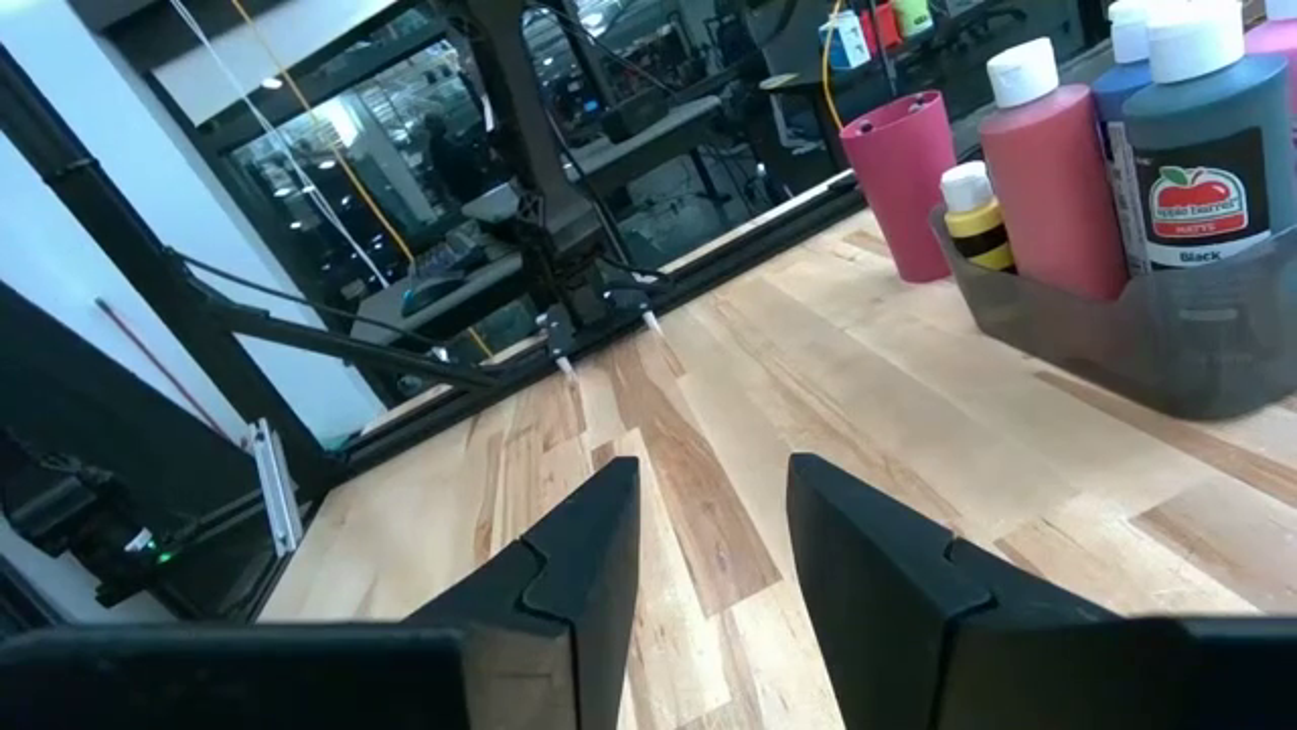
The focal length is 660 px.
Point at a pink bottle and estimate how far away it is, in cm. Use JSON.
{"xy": [1042, 149], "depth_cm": 30.8}
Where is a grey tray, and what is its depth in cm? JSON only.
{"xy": [1186, 345], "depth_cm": 27.8}
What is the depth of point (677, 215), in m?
4.046
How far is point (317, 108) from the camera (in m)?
3.559
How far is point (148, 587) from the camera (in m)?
0.757
